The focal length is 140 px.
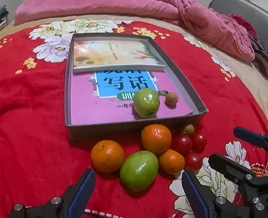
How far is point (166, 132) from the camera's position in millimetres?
184

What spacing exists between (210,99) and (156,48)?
0.196 m

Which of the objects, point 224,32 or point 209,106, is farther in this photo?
point 224,32

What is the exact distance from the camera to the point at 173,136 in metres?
0.222

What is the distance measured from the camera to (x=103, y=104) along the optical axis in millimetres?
226

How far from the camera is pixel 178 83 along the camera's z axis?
30.4 cm

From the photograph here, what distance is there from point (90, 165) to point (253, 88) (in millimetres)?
667

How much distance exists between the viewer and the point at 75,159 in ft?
0.534

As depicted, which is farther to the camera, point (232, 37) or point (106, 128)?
point (232, 37)

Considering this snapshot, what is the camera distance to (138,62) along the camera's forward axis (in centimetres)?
31.5

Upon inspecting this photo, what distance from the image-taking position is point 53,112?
20.2 cm

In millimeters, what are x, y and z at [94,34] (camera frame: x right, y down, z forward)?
(-111, -210, 353)

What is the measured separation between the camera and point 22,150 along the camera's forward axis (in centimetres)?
14.9

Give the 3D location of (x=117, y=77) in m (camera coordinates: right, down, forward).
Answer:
(-0.032, -0.063, 0.279)

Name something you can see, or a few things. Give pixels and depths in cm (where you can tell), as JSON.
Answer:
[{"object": "grey tray", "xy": [133, 126], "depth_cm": 18.9}, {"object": "red floral blanket", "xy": [15, 125]}, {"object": "green fruit", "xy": [146, 102], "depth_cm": 20.5}, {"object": "pink duvet", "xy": [190, 13]}, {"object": "small brown fruit", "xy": [171, 98], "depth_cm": 25.0}]

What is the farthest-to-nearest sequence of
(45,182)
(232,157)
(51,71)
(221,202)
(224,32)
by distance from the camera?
(224,32), (51,71), (232,157), (45,182), (221,202)

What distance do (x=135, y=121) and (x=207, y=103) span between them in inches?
8.03

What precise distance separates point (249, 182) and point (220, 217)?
0.198 feet
